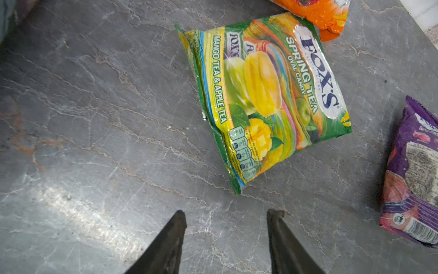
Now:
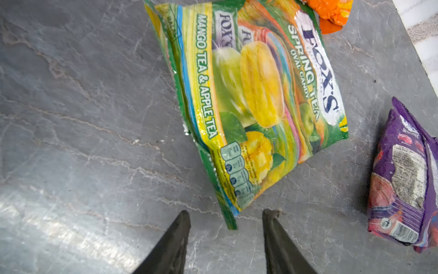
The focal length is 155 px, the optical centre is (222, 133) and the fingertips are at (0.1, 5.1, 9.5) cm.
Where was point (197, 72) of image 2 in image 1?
[213, 75]
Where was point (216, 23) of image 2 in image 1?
[227, 40]
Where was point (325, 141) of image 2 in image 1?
[323, 132]
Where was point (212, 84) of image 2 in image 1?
[224, 83]
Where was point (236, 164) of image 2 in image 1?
[241, 143]
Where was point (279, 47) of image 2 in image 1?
[277, 54]
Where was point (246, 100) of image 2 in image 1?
[248, 94]
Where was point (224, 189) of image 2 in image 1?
[232, 163]
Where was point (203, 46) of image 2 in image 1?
[217, 57]
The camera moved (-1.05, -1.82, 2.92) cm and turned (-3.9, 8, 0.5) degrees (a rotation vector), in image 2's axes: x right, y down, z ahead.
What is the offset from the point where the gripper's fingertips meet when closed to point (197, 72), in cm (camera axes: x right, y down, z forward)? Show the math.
Same point in image 1: (213, 75)
Lens distortion: small, but non-square pixels can throw off triangulation
Depth by eye ≈ 8.9 cm
Right of the camera ≈ -1.4 cm
Down from the camera ≈ -3.3 cm
From the fingertips = (right, down, depth) - fingertips = (-1.4, -3.3, 8.9) - (0.1, 5.1, 9.5) = (-1.5, -8.4, -0.6) cm
Between the fingers? no
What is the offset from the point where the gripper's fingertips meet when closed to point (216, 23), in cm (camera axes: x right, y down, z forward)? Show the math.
Same point in image 1: (227, 40)
Lens distortion: small
Corrected for the turn = (227, 40) rotated by (3.9, -8, -0.5) degrees = (204, 24)
Disparity in x = 204 - 216 = -12 px
Pixels from centre = 204 - 222 = -18 px
Depth = (focal length · move right - pixels from centre · move ahead) / disparity = (155 · (-1.05) - (-18) · 2.92) / (-12) = (-162.75 - (-52.56)) / (-12) = -110.19 / (-12) = 9.2 cm
Right of the camera ≈ -0.4 cm
Down from the camera ≈ -6.1 cm
From the fingertips = (right, down, depth) - fingertips = (-0.4, -6.1, 9.2) - (0.1, 5.1, 9.5) = (-0.5, -11.2, -0.3) cm
Between the fingers? no
